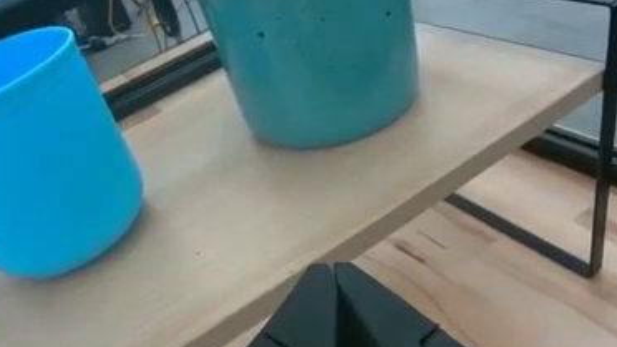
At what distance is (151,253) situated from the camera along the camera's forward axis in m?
0.239

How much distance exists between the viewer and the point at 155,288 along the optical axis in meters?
0.219

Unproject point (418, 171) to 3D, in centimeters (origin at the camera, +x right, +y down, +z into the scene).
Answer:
(4.8, -0.1, 23.9)

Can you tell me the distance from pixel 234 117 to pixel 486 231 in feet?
0.666

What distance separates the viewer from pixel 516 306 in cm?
33.7

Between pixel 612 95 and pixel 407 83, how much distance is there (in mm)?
101

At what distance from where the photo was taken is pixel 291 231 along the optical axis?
0.748 ft

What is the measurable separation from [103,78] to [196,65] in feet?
0.611

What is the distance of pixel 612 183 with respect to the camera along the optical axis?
40.2 centimetres

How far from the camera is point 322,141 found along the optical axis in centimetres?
27.1

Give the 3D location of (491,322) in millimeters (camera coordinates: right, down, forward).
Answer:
(111, 91, 333)

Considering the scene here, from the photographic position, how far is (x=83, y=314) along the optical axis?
0.217 m

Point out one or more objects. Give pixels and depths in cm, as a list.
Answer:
- pale wooden shelf (407,161): 24.7 cm
- teal mug (312,12): 22.7 cm

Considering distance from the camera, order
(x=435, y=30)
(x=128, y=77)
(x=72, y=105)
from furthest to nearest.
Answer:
(x=128, y=77)
(x=435, y=30)
(x=72, y=105)

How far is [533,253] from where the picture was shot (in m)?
0.369

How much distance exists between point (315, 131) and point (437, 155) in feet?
0.195

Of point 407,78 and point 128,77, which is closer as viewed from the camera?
point 407,78
